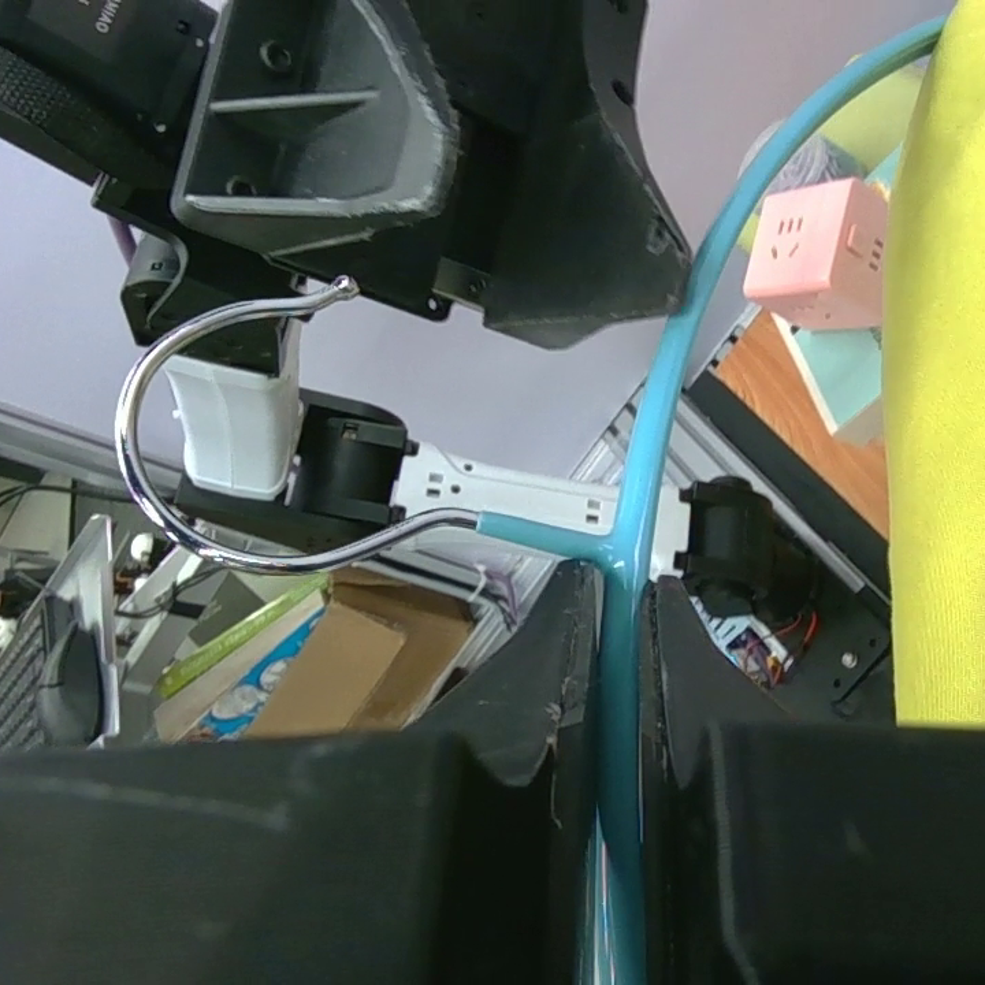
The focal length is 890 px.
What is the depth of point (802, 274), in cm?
44.5
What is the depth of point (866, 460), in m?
0.71
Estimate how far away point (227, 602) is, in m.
0.89
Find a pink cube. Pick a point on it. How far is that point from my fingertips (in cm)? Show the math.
Where the fingertips would meet: at (622, 591), depth: about 14.9 cm
Pink cube: at (822, 220), depth: about 44.5 cm
Forward = object depth - fingertip depth = 44.5 - 14.9 = 29.6 cm
Right of the fingertips: about 10.0 cm
Down from the fingertips: about -15.3 cm
Distance = sqrt(forward^2 + right^2 + down^2) = sqrt(29.6^2 + 10.0^2 + (-15.3)^2) = 34.8 cm
